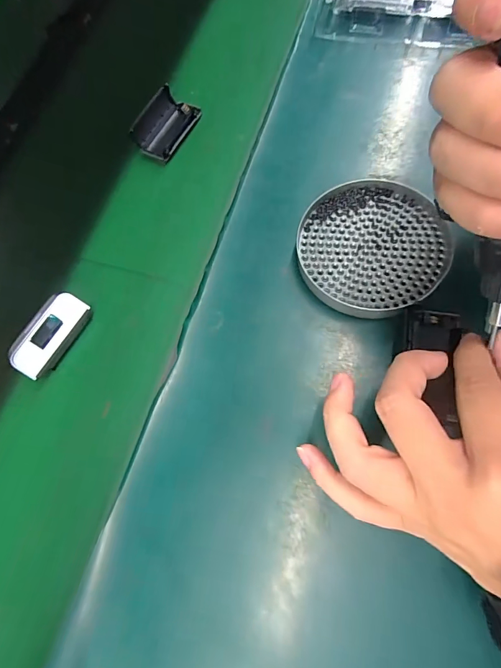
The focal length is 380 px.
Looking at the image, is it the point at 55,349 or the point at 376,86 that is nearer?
the point at 55,349

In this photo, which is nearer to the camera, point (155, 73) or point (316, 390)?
point (316, 390)

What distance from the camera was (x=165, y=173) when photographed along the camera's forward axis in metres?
0.38

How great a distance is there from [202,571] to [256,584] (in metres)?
0.04

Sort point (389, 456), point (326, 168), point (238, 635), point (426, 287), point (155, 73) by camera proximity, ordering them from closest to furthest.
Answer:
point (389, 456), point (238, 635), point (426, 287), point (326, 168), point (155, 73)

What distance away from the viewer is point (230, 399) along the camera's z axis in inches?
11.77

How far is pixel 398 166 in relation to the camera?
335mm

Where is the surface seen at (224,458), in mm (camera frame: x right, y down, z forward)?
(-20, 86, 286)

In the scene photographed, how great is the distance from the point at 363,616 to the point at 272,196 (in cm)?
31.4

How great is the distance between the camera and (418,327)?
0.29m

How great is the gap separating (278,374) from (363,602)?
15.0cm

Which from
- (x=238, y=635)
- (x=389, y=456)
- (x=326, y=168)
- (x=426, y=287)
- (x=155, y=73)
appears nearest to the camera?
(x=389, y=456)

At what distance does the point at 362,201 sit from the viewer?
318mm

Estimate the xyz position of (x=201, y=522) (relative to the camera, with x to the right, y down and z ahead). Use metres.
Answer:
(-0.035, 0.124, 0.274)

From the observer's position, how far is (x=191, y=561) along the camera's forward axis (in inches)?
10.58

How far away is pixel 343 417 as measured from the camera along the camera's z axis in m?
0.22

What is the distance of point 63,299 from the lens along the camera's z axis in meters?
0.32

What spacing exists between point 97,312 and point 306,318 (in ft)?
0.63

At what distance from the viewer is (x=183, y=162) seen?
14.94 inches

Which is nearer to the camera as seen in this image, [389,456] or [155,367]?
[389,456]

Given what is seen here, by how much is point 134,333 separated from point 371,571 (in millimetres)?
242

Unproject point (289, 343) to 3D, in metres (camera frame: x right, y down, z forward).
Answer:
(0.029, 0.004, 0.306)
